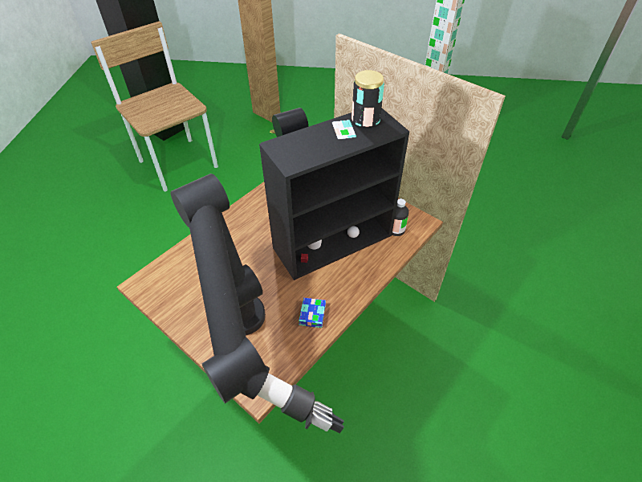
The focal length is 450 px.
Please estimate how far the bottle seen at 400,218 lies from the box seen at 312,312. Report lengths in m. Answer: 0.47
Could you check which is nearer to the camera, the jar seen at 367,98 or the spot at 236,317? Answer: spot at 236,317
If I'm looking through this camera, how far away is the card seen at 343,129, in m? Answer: 1.33
